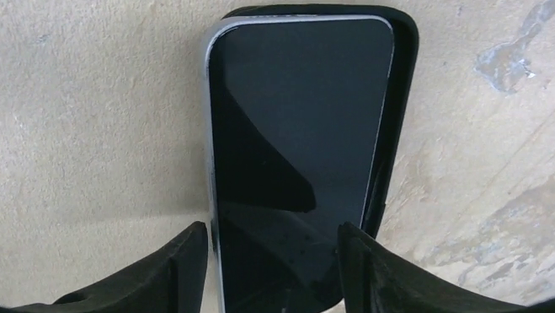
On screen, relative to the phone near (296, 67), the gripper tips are lower.
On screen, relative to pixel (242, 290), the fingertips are higher.
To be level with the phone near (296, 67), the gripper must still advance 2.8 centimetres.
